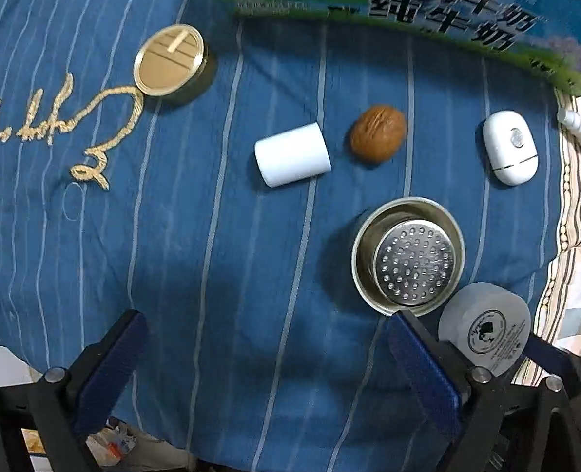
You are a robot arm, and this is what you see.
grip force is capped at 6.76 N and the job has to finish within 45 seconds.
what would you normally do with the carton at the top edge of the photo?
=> it's normally used for holding milk.
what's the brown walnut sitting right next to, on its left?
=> a white cylinder
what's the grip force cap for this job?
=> the grip force is capped at 6.76 N.
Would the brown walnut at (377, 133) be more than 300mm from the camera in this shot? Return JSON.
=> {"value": false}
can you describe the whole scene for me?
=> a dark gripper reaches in from the bottom over a blue striped cloth with gold stitched lettering on the left. scattered on the cloth are a walnut, a white cylinder, a gold-lidded jar, a small white oval item, a round metal container and a grey round item with a cow picture on it. part of a carton with chinese writing shows along the top.
